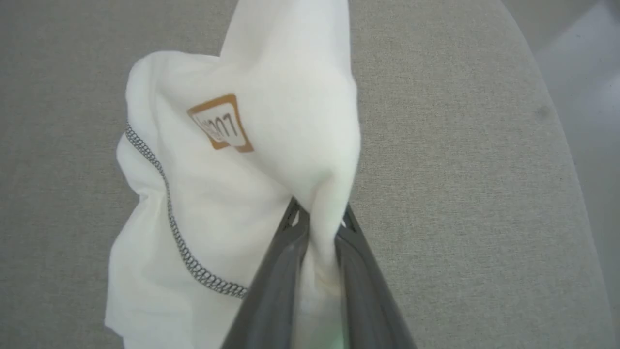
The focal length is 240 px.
Does the spot at [206, 153] appear closer to the camera than the spot at [498, 102] in this picture? Yes or no?
yes
How far is the spot at [529, 72] from where the picture was taken, in centimetres? Digits only.
21.1
In the actual world, the spot at [177, 34] is how far from the spot at [109, 135], in centimetres? Digits only.
10.9
Tell me the distance from the camera to the spot at [177, 34]. Give it in centimetres. Digits only.
21.2
How far away does the spot at [109, 135] sit from the point where this was shot, in centimetres? Digits only.
17.7
Need depth of the spot at [553, 195] from the camera. Give it in centimetres. Digits only.
17.4
